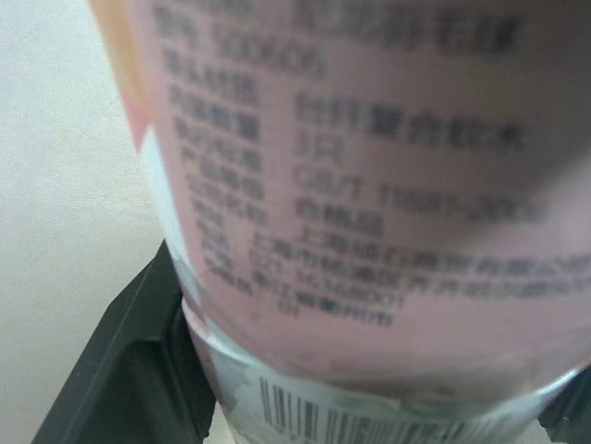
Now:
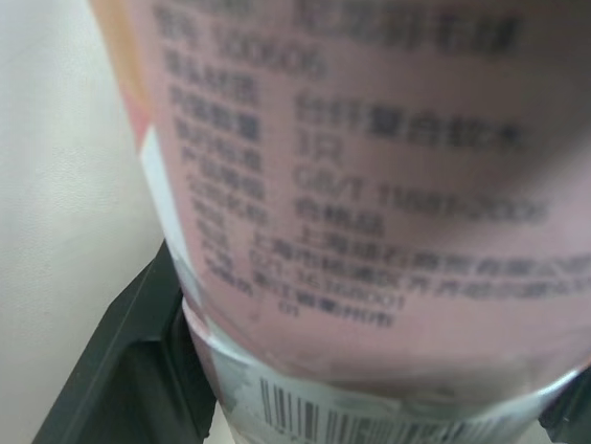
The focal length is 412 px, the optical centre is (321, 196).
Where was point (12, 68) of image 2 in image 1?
[7, 66]
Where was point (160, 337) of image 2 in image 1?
on the gripper
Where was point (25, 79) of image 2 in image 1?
[20, 76]
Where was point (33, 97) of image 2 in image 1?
[29, 95]
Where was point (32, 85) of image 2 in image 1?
[28, 82]
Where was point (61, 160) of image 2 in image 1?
[56, 158]
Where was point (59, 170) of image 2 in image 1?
[54, 167]
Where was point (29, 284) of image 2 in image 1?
[25, 281]
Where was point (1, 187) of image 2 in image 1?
out of view
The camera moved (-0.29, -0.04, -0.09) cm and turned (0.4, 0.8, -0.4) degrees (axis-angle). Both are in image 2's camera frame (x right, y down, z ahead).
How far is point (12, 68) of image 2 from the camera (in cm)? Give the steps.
Match in image 1: (7, 66)
Lens distortion: too large to triangulate
Depth ≈ 11.6 cm
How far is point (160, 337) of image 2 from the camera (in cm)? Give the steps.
Match in image 1: it moves with the camera, so can't triangulate
Depth ≈ 5.7 cm
